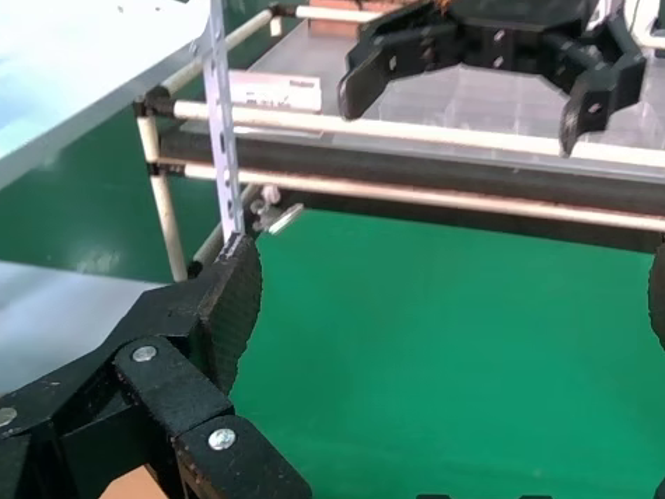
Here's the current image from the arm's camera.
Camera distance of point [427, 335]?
Around 26.0 inches

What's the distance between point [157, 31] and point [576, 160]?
Around 26.6 inches

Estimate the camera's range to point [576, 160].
Around 38.1 inches

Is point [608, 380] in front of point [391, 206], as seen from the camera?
Yes

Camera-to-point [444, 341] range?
Around 25.7 inches

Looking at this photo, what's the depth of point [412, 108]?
Around 44.6 inches

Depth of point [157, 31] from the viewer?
Around 24.6 inches

